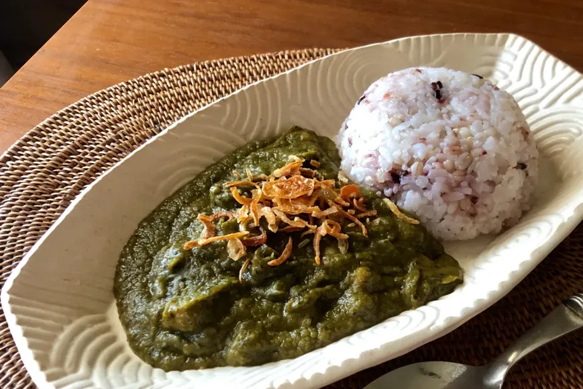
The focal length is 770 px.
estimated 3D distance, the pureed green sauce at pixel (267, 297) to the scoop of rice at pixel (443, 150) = 0.106 m.
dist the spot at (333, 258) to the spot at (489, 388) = 0.081 m.
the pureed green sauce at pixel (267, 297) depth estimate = 0.315 m.
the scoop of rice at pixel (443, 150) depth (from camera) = 0.348 m.
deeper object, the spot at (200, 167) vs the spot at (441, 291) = The spot at (200, 167).
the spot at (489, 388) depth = 0.302 m.
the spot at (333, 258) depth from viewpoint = 0.320 m.
